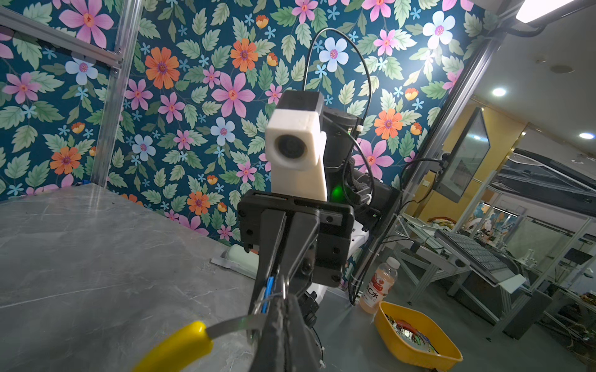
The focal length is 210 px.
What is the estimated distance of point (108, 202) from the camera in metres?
0.668

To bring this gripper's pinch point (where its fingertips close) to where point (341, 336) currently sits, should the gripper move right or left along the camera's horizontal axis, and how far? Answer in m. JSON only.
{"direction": "right", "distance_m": 0.157}

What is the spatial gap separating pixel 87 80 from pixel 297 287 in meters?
0.836

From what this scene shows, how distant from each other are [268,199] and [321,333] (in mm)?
531

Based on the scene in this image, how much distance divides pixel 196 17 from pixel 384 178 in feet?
2.518

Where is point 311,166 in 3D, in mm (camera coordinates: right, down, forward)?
(18, -15, 150)

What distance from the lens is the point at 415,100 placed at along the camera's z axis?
64.2 centimetres

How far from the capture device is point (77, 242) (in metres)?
0.500

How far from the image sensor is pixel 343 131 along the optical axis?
232mm

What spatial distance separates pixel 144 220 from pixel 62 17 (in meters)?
0.521

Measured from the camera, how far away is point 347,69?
0.636m

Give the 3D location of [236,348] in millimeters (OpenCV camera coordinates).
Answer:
(-105, 318, 442)

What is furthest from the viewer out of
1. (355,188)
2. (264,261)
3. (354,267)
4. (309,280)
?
(354,267)

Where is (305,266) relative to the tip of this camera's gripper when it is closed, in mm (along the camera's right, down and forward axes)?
(16, 8, 72)

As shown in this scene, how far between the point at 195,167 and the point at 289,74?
0.442 m

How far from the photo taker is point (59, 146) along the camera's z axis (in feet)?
2.019

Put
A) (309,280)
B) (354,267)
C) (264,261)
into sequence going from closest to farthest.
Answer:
(264,261) < (309,280) < (354,267)

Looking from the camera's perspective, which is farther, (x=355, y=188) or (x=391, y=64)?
(x=391, y=64)

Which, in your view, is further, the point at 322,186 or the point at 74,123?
the point at 74,123

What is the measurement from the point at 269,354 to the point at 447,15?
0.855 meters

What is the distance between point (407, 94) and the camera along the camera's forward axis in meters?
0.641

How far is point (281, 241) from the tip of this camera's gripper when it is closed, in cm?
7.4

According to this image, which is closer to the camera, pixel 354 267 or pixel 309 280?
pixel 309 280

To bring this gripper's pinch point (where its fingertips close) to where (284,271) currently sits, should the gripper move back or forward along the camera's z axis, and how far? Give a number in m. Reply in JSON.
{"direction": "forward", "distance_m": 0.048}

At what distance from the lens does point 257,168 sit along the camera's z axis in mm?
740

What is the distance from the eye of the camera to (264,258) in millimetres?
150

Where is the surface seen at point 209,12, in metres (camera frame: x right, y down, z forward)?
(-0.232, -0.501, 0.634)
